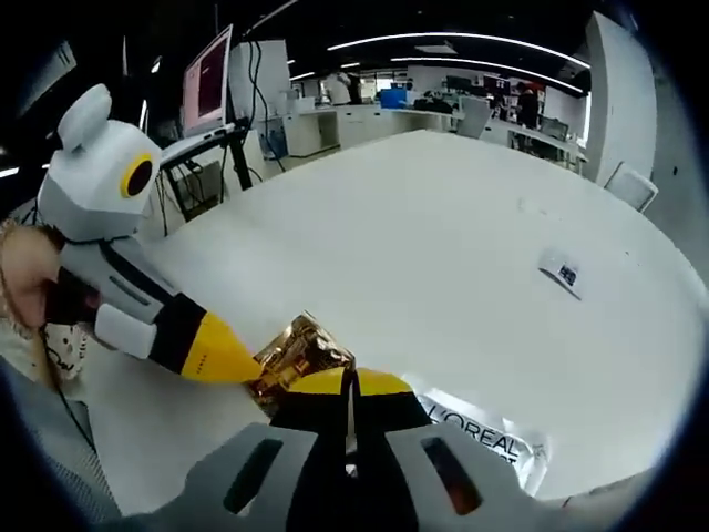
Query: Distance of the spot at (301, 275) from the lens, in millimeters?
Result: 210 millimeters
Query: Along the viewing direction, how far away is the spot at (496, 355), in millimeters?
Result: 130 millimeters
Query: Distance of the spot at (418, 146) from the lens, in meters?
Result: 0.573 meters
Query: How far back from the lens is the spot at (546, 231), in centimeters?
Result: 23.5 centimeters
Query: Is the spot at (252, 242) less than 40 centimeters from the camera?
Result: Yes
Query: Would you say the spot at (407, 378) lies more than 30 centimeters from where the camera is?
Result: No
